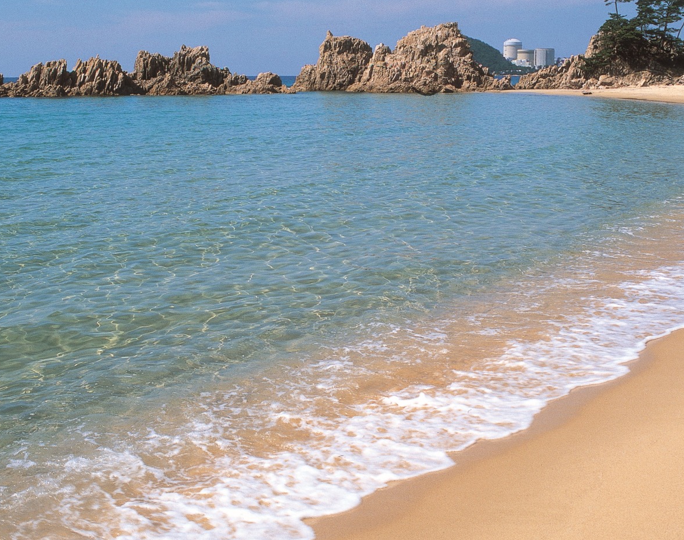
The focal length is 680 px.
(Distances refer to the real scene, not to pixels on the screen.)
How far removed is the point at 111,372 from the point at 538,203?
9.87 metres

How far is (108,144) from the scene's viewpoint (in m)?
26.5

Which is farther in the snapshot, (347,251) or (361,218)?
(361,218)

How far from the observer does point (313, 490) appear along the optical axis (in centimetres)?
406

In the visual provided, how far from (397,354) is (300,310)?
1601 millimetres

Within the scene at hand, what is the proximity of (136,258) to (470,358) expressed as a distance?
5336mm

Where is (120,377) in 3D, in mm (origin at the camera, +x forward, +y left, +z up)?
(5729, 1858, -914)

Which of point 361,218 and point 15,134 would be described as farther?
point 15,134

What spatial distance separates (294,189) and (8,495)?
11.7m

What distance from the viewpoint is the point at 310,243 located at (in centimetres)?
1028

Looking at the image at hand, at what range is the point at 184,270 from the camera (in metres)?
8.86

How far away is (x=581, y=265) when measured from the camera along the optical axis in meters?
9.00

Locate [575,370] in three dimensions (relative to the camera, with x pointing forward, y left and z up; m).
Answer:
(5.63, -1.98, -0.85)

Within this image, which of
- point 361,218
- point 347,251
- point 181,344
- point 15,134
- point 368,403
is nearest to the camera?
point 368,403

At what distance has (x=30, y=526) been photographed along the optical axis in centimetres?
379

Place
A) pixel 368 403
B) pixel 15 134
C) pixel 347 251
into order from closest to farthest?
pixel 368 403, pixel 347 251, pixel 15 134

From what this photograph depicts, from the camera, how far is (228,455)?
451cm

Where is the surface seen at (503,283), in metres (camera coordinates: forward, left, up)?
(8.23, -1.98, -0.17)

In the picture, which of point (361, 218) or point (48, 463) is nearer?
point (48, 463)

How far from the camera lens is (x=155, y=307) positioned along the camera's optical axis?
747 centimetres

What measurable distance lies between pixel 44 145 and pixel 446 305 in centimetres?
2228

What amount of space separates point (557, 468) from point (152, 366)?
11.6 feet

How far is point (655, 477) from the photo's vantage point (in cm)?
380
